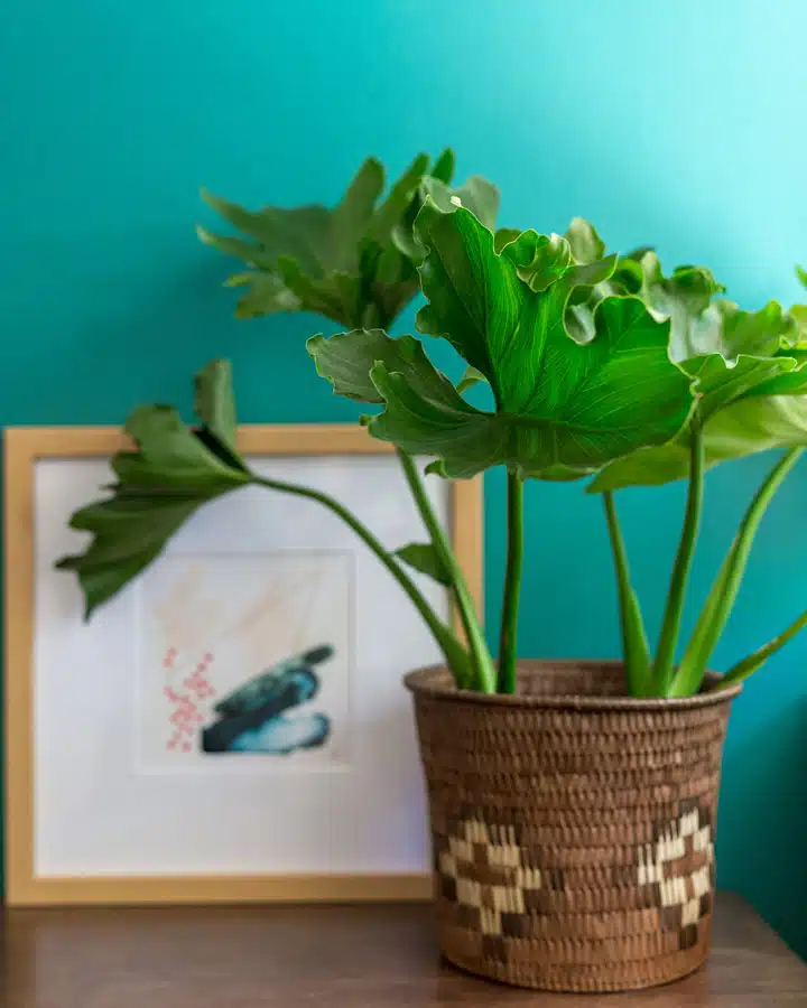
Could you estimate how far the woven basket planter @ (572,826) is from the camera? approx. 3.5 feet
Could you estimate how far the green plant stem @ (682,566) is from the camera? approx. 3.6 feet
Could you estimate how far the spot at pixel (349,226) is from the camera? approx. 4.1 feet
